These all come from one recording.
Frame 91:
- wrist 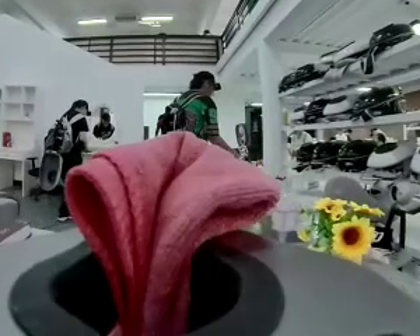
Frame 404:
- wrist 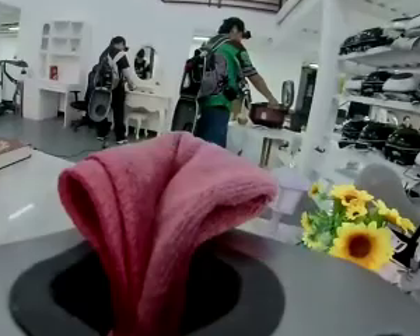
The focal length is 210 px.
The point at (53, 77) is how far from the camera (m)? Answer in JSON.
{"estimate_m": 2.7}
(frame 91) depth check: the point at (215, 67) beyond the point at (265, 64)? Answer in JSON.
{"estimate": true}
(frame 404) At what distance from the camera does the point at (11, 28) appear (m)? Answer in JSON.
{"estimate_m": 2.3}
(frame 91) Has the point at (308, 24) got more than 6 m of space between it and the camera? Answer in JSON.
{"estimate": false}
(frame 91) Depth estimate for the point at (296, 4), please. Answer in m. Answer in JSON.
{"estimate_m": 1.8}
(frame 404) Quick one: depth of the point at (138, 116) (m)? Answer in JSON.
{"estimate_m": 3.0}
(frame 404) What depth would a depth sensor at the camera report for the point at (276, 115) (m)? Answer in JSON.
{"estimate_m": 2.0}
